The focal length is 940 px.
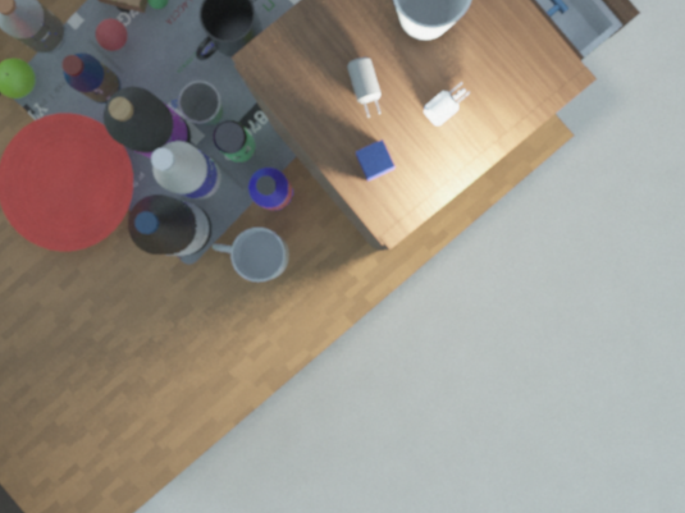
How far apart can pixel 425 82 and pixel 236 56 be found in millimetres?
214

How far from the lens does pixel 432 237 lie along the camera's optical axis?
62.16 inches

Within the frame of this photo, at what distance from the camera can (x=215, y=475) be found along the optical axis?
229.2cm

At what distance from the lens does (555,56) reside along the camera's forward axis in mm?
1046

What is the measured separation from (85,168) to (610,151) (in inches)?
50.74

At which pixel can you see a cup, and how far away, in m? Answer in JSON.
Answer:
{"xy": [200, 102], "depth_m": 1.579}

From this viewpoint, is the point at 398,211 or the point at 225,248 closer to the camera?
the point at 398,211

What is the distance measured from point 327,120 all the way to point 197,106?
586 millimetres

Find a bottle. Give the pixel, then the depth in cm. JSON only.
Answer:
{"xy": [169, 225], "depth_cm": 131.4}

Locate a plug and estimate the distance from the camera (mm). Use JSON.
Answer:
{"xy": [364, 81], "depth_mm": 1021}

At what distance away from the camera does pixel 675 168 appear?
227.8 cm

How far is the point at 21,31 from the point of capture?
1.441 metres

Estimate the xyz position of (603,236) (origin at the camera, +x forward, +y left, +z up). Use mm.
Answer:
(2280, -626, 49)

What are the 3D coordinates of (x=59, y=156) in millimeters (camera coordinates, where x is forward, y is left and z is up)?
(1582, 481, 170)

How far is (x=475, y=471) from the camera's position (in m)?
2.285

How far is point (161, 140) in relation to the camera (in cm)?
139.3

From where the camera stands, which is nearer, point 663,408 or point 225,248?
point 225,248

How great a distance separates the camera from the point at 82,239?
1.568 meters

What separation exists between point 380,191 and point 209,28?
2.121 feet

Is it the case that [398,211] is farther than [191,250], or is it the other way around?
[191,250]
